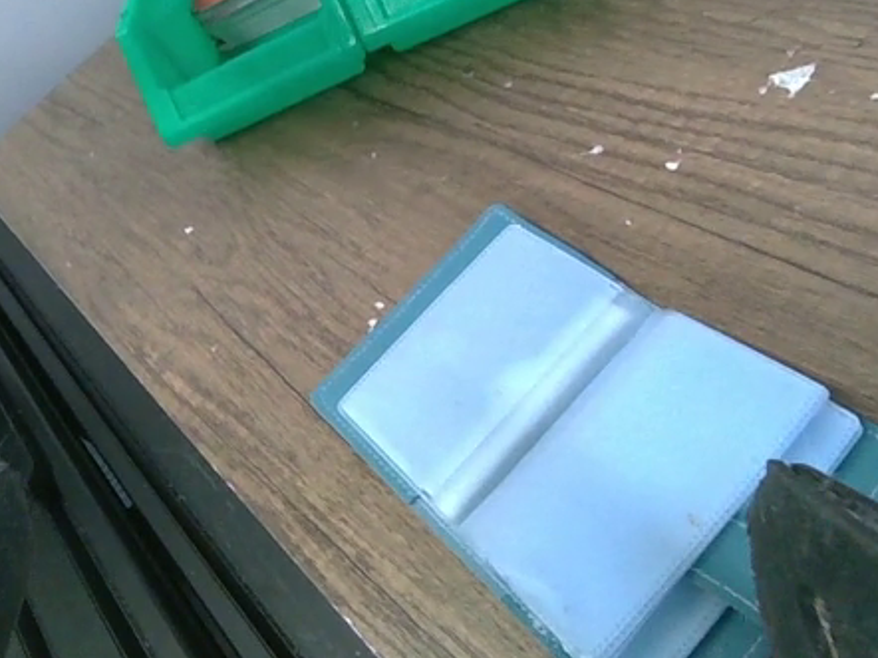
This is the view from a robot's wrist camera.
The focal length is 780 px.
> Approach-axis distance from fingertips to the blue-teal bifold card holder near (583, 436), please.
I'd say 4.4 inches.
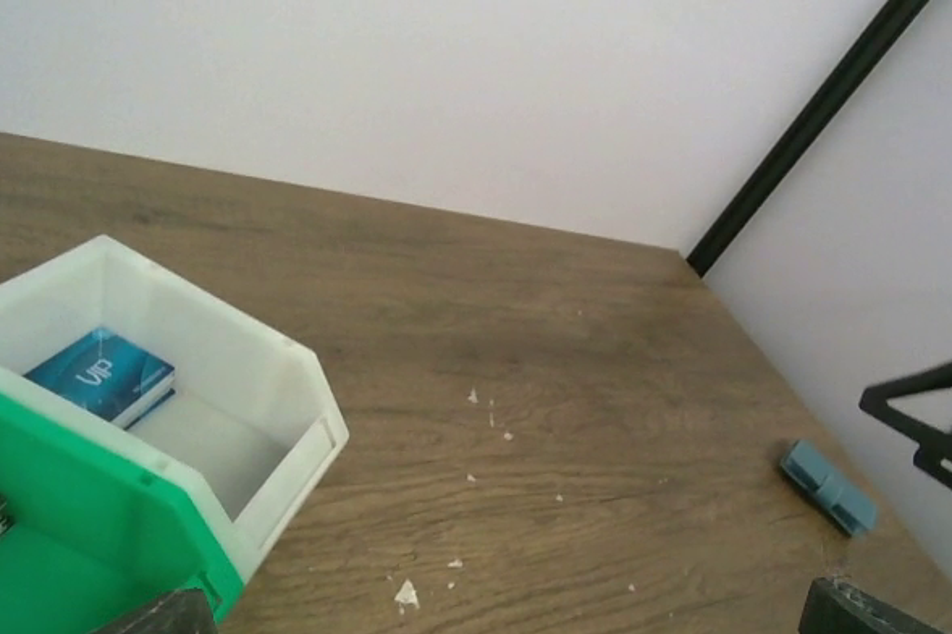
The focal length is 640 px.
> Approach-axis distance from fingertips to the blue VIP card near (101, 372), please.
I'd say 10.6 inches.
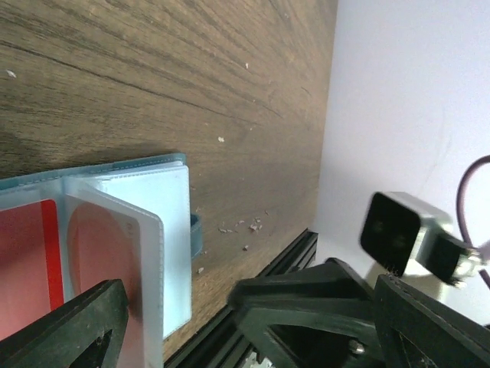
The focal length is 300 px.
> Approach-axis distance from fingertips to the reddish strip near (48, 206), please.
I'd say 0.9 inches.
